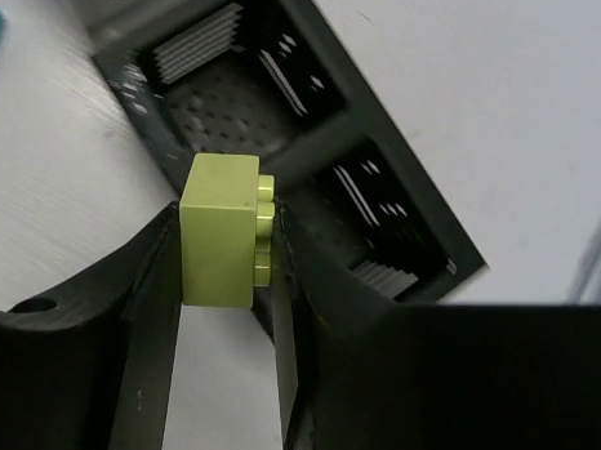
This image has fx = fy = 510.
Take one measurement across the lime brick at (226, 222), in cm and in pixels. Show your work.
Physical size ≈ 4.3 cm
Edge pixels: (222, 307), (230, 155)
Size in pixels = √((230 − 222)² + (307 − 155)²) = 152 px
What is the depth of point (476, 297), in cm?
37.7
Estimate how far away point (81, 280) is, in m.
0.09
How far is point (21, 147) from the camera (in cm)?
34.8
